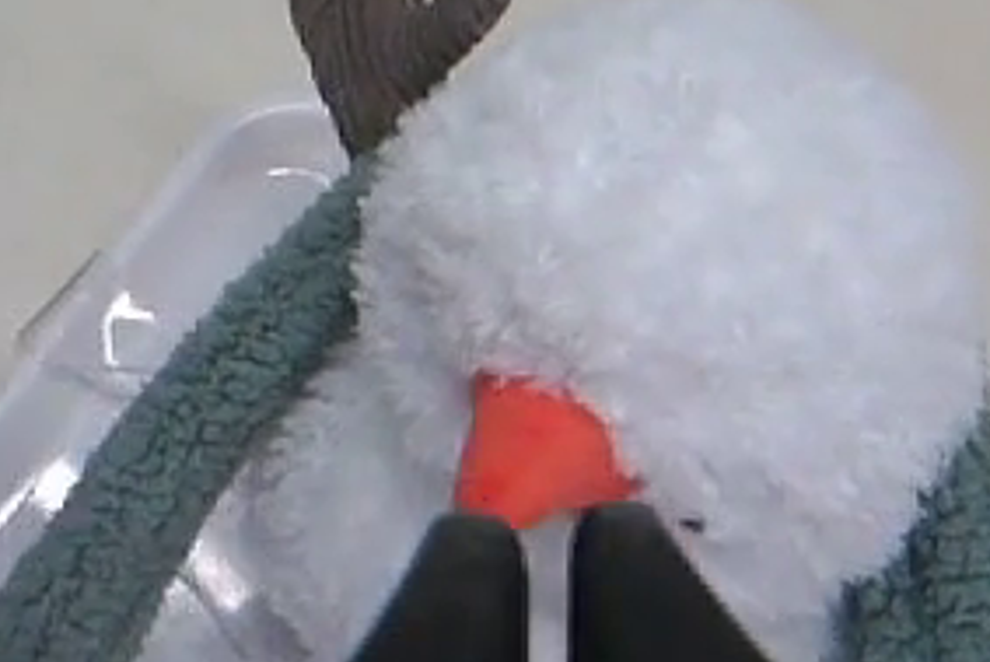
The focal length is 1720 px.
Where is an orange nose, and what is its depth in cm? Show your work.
Pixel: (540, 453)
Edges: (466, 445), (622, 472)
Span in the image = sqrt((622 - 466)^2 + (472 - 445)^2) = 158 px
Physical span: about 2.4 cm
Distance = focal length * physical span / span in the image = 1720 * 2.4 / 158 = 26.1 cm
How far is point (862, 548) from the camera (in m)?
0.274
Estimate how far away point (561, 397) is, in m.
0.262
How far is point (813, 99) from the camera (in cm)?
26.9
